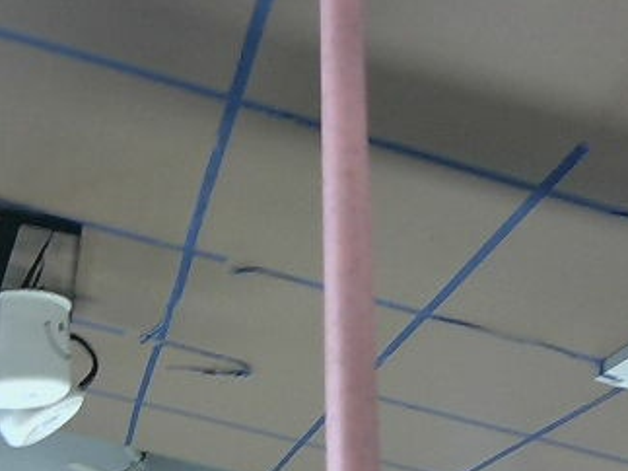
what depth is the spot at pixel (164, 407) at ~4 ft
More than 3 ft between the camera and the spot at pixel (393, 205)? No
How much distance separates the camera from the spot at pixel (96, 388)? ~4 ft
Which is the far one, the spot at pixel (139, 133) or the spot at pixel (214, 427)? The spot at pixel (214, 427)
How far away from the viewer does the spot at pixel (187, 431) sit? ~4 ft
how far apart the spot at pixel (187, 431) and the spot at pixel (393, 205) ~2 ft
